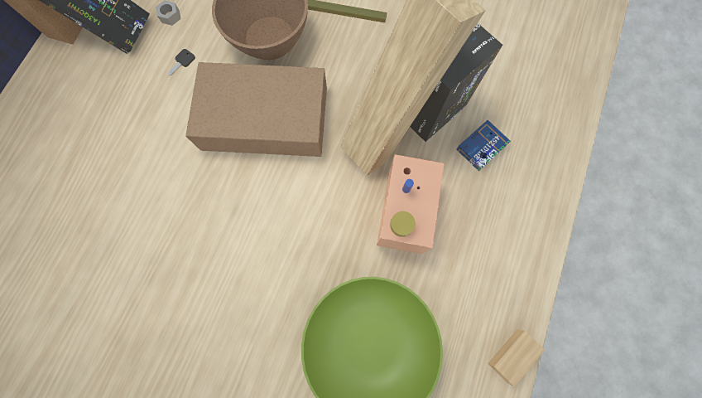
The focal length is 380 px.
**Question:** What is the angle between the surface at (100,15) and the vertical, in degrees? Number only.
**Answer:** 41

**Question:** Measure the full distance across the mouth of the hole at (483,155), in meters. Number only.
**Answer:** 0.011

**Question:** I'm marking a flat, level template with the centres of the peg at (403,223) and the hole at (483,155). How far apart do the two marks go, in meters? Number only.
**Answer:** 0.176

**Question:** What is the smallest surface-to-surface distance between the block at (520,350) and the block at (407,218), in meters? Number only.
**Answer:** 0.161

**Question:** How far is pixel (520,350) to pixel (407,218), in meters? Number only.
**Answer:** 0.229

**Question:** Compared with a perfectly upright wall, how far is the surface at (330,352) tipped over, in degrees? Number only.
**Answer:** 59

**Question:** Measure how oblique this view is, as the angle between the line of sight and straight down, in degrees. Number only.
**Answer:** 14

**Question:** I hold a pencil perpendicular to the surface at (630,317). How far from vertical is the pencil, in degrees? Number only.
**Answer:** 0

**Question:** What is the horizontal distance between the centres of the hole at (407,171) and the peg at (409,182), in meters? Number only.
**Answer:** 0.025

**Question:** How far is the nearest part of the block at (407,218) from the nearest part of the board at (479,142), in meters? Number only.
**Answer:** 0.061

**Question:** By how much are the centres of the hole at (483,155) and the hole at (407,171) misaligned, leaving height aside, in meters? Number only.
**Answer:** 0.131

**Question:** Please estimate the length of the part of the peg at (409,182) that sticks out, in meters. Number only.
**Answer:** 0.029

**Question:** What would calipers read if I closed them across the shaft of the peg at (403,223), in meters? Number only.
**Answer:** 0.030

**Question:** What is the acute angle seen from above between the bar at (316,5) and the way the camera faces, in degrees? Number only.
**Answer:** 78

